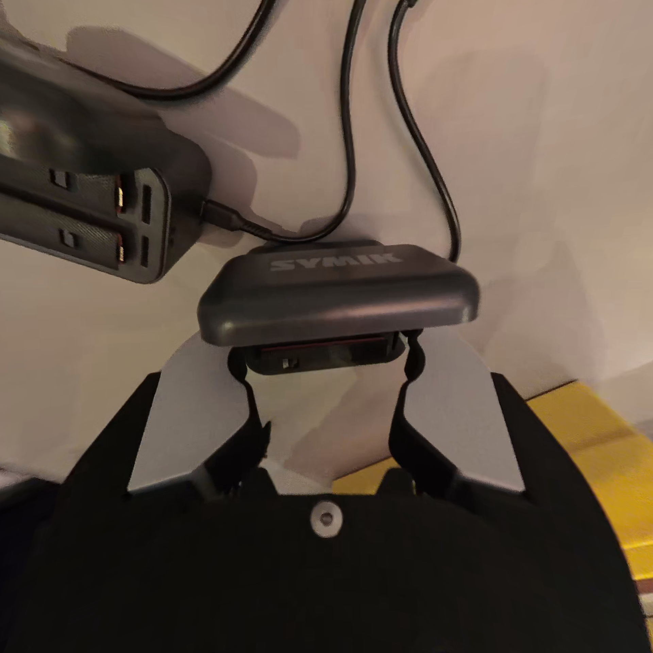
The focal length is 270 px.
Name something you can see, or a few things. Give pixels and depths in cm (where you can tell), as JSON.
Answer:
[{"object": "half-raised lid", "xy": [335, 293], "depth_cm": 6.6}, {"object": "yellow bin", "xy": [583, 459]}, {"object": "red-edged battery", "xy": [324, 355], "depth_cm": 11.9}]

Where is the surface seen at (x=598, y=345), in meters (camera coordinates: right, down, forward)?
(0.196, 0.014, 0.198)

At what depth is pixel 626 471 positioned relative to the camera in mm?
168

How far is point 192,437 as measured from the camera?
0.222 ft

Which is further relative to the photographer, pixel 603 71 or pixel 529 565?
pixel 603 71

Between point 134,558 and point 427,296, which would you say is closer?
point 134,558

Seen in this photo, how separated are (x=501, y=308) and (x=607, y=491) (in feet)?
0.418

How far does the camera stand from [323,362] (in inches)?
4.76

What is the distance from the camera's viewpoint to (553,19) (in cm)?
9.9

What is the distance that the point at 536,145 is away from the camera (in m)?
0.122

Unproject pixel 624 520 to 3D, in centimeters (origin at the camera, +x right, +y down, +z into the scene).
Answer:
(16.9, 11.0, 15.6)

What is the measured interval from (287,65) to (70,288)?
170 mm

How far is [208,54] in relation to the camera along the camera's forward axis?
0.103 metres

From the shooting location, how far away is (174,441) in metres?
0.067

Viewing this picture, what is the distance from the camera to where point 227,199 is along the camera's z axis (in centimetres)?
13.5

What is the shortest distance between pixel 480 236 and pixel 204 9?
0.492ft

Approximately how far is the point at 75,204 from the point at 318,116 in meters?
0.095

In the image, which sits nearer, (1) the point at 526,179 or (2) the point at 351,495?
(2) the point at 351,495
